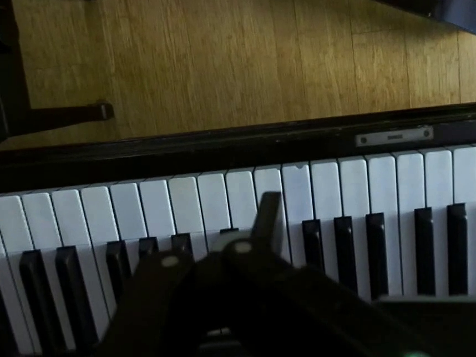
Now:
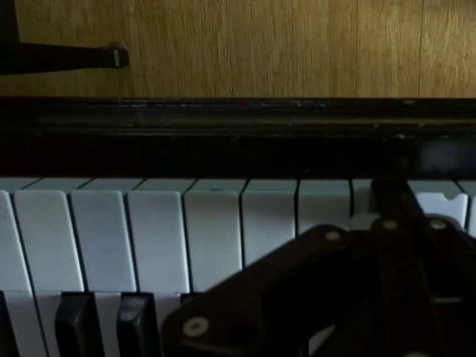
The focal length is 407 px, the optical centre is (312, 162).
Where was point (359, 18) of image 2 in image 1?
[302, 58]
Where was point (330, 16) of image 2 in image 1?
[279, 59]
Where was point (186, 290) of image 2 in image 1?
[173, 233]
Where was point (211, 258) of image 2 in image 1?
[185, 213]
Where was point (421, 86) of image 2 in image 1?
[360, 108]
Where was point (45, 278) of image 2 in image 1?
[98, 235]
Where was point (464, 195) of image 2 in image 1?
[306, 165]
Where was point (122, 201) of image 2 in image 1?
[136, 188]
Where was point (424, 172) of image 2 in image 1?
[292, 158]
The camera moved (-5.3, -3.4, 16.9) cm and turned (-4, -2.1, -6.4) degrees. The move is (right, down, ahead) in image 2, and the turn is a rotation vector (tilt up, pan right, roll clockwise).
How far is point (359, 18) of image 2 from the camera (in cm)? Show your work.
In image 1: (302, 58)
Lens distortion: small
With the camera's turn undone = (302, 58) rotated by (4, 2.1, 6.4) degrees = (330, 28)
Shift in x = 330 − 359 = -29 px
Pixels from centre = 330 − 312 = 18 px
Depth = (focal length × move right − pixels from centre × move ahead) ÷ shift = (407 × (-5.3) − 18 × 16.9) ÷ (-29) = (-2157.1 − 304.2) ÷ (-29) = -2461.3 ÷ (-29) = 84.9 cm
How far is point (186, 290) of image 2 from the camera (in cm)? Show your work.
In image 1: (173, 233)
Lens distortion: small
With the camera's turn undone = (173, 233) rotated by (4, 2.1, 6.4) degrees = (185, 189)
Shift in y = 189 − 290 = -101 px
Pixels from centre = 189 − 162 = 27 px
Depth = (focal length × move down − pixels from centre × move ahead) ÷ shift = (407 × (-3.4) − 27 × 16.9) ÷ (-101) = (-1383.8 − 456.3) ÷ (-101) = -1840.1 ÷ (-101) = 18.2 cm
